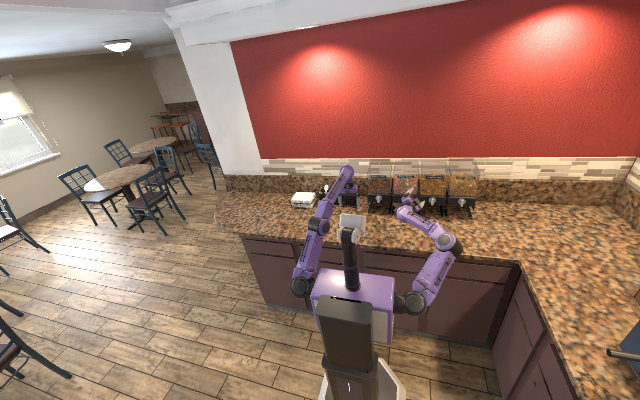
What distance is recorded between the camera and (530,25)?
1.276m

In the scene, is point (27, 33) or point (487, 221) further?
point (27, 33)

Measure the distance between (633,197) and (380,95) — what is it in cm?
149.9

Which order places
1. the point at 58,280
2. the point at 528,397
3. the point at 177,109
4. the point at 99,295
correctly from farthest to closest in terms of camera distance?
the point at 177,109
the point at 58,280
the point at 99,295
the point at 528,397

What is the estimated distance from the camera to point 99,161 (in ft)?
18.047

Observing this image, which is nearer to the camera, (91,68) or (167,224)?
(167,224)

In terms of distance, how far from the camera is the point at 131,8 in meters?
1.418

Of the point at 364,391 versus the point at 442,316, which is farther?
the point at 442,316

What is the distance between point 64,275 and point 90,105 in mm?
3904

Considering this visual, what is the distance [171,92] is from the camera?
6.655 metres

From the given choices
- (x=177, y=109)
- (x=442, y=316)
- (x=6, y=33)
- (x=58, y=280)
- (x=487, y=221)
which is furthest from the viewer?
(x=177, y=109)

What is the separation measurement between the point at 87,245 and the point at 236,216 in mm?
3095

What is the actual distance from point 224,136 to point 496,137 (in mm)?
1963

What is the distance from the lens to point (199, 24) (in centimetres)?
135.6

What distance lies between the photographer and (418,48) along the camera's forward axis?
57.32 inches

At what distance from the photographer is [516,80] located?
1.406 m

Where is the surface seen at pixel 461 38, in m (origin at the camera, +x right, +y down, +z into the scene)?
(0.752, -0.858, 1.379)

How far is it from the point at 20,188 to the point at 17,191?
62 millimetres

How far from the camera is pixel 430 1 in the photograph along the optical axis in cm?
104.5

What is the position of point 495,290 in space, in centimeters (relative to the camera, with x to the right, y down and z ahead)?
(101.3, 52.2, 149.8)

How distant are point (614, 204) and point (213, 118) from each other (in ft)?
9.058

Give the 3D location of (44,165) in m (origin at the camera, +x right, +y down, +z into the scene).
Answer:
(-4.960, -0.621, 4.670)

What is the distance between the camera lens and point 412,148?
1.763 m
